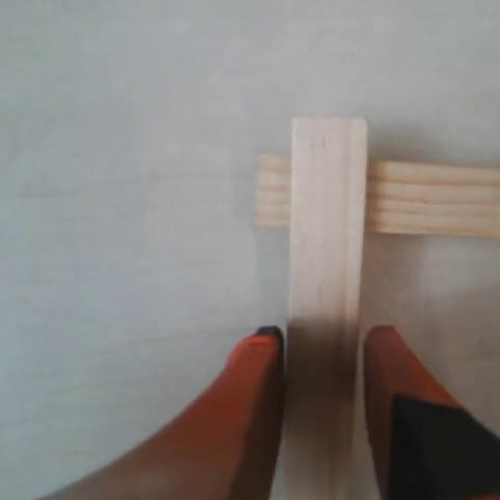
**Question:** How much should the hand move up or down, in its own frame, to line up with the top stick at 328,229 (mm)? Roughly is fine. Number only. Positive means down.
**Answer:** -32

